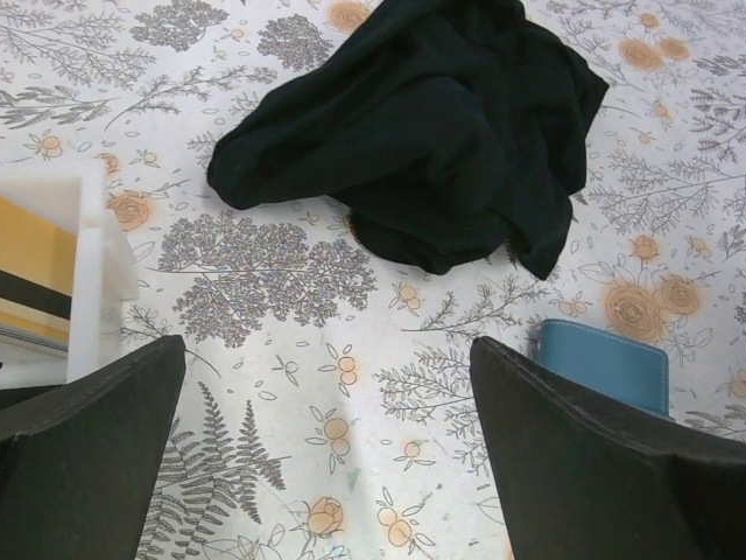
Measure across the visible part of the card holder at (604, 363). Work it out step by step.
True span ≈ 7.7 cm
Edges: (538, 336), (668, 385)
Span in pixels = √((668 − 538)² + (385 − 336)²) = 139 px
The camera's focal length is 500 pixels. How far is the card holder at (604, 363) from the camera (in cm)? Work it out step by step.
Depth = focal length × true span ÷ span in pixels = 500 × 7.7 ÷ 139 = 27.7 cm
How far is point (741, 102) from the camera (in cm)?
43.7
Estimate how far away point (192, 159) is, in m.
0.332
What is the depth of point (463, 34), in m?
0.309
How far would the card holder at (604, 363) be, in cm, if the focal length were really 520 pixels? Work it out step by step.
Depth = focal length × true span ÷ span in pixels = 520 × 7.7 ÷ 139 = 28.8 cm
